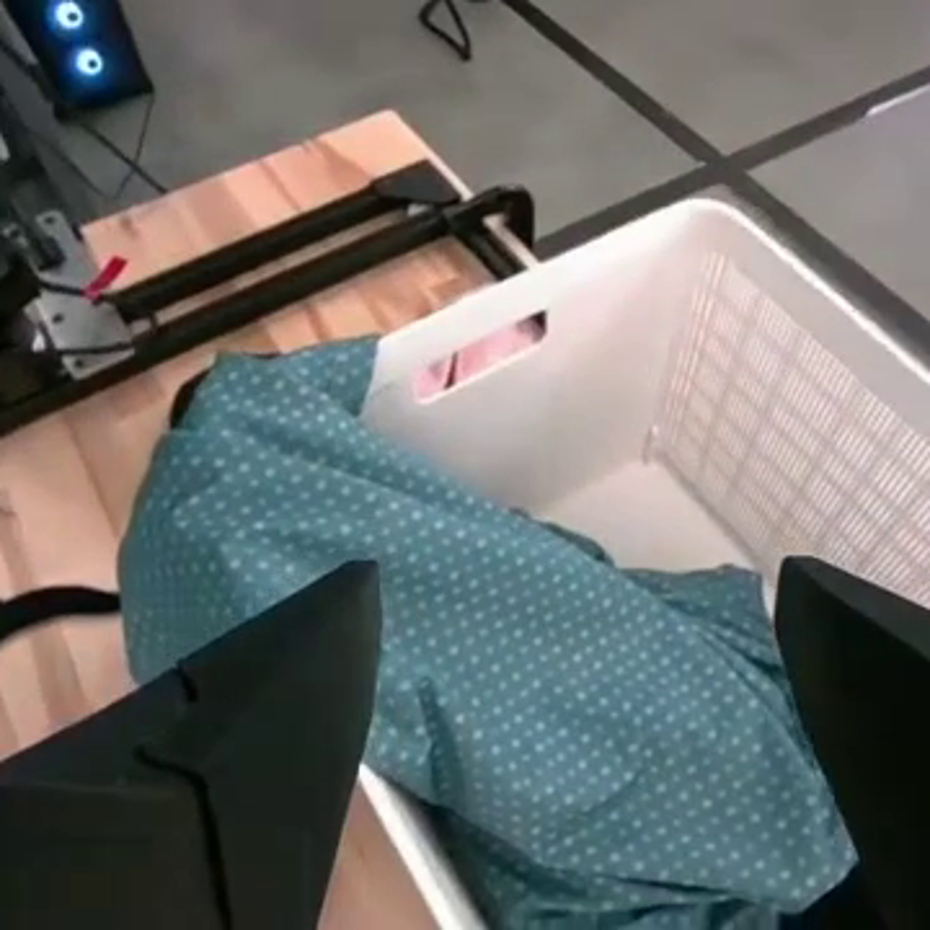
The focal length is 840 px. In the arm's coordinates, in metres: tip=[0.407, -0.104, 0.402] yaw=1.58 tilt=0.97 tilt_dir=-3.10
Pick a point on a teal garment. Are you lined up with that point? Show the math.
Teal garment: at (590, 734)
Going straight down, the gripper lands at: (578, 892)
Gap right in the picture ~ 0.005 m
Gap up in the picture ~ 0.047 m
Picture right, in the arm's axes = (cos(yaw), sin(yaw)) = (cos(1.58), sin(1.58)) = (-0.009, 1.000)
Picture up, in the arm's axes = (-sin(yaw), cos(yaw)) = (-1.000, -0.009)
Move = gap right * picture right + gap up * picture up = 0.005 * (-0.009, 1.000) + 0.047 * (-1.000, -0.009) = (-0.047, 0.005) m
New position = tip + move = (0.407, -0.104) + (-0.047, 0.005) = (0.360, -0.099) m
Distance to move = sqrt((-0.047)**2 + 0.005**2) = 0.047 m
Lined up (within 0.02 m)? 0.047 >= 0.02, so no
